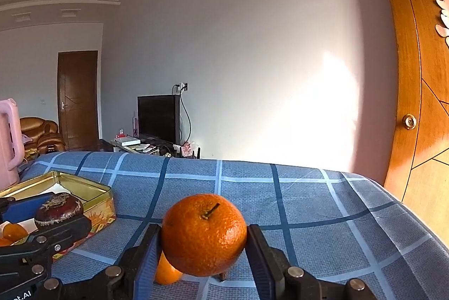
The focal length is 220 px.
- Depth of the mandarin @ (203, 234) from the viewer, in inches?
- around 3.9 inches
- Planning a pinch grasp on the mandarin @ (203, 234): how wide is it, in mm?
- around 44 millimeters
